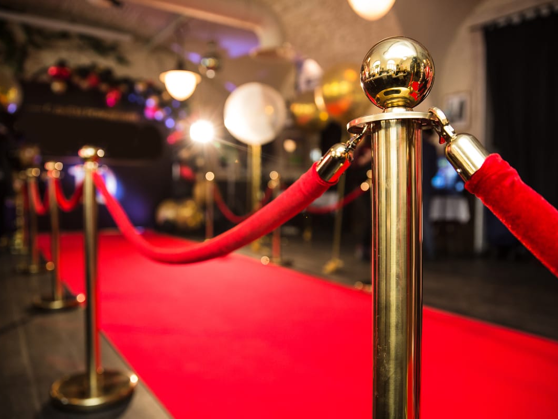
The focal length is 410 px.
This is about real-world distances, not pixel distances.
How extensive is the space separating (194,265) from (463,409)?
10.9 feet

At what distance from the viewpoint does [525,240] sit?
2.05ft

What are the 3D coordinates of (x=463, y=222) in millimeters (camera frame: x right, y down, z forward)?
(2721, 197, 5900)

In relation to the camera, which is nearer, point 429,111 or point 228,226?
point 429,111

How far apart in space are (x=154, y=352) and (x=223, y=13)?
5.53 m

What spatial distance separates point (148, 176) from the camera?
9.21 metres

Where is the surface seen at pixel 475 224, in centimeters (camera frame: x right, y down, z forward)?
(302, 23, 612)

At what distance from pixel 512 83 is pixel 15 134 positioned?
26.4 ft

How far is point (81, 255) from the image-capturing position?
5.19m

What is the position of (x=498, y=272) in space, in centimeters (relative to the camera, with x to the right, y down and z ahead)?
(245, 70, 444)

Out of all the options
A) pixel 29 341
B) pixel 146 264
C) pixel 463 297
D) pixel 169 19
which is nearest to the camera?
pixel 29 341

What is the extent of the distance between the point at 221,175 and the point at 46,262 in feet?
16.9

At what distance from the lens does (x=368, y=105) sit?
14.0 ft

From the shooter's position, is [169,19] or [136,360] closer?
[136,360]

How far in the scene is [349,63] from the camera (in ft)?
13.5

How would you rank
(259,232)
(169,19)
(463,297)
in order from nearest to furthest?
(259,232)
(463,297)
(169,19)

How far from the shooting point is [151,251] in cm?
162

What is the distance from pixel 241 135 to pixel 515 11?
172 inches

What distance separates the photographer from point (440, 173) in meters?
6.32

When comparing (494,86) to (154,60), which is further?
(154,60)

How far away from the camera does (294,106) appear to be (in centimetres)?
547

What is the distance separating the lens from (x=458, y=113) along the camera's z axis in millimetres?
6415

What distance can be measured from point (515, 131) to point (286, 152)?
5811mm
